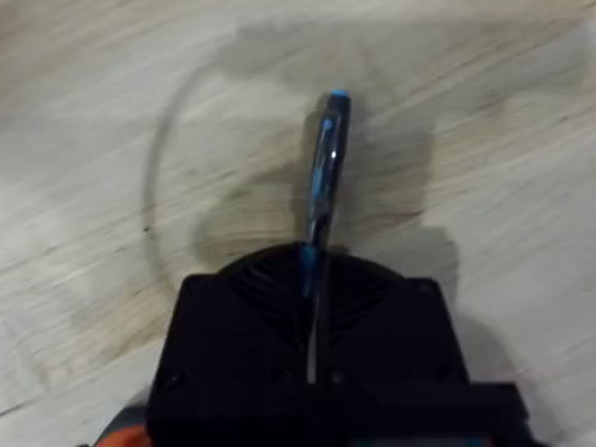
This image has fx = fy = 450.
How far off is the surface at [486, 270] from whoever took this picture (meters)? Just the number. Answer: 0.219
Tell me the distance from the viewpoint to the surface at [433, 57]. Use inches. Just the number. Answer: 8.1
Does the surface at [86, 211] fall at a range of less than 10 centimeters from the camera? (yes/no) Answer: No.
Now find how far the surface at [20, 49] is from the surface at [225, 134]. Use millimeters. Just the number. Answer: 102
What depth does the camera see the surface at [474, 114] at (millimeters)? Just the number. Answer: 209
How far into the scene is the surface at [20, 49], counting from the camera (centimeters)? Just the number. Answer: 21.1
